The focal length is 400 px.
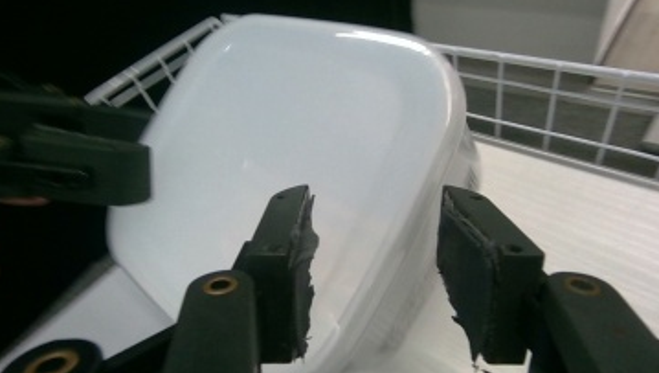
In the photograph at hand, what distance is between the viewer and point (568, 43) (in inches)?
58.63

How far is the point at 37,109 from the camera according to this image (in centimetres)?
19.4

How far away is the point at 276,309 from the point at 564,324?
0.165ft

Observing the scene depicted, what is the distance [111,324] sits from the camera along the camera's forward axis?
45.4cm

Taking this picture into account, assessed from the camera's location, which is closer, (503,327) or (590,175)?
(503,327)

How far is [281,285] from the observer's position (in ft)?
0.249

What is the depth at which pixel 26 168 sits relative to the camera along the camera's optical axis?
17.9cm

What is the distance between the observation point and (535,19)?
1.499 m

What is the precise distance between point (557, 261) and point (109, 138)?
22.0cm

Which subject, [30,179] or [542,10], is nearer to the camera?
[30,179]

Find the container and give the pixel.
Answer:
(322,114)

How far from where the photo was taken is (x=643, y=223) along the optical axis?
0.547 ft

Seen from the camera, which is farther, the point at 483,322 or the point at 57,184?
the point at 57,184

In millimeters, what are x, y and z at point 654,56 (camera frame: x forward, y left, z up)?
(1479, -1238, 497)

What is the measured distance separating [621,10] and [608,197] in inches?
70.67

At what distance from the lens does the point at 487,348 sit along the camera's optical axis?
79 millimetres

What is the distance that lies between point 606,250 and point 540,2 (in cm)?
160.9

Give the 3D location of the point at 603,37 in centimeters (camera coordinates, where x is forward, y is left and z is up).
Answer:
(142.0, -99.5, 54.1)
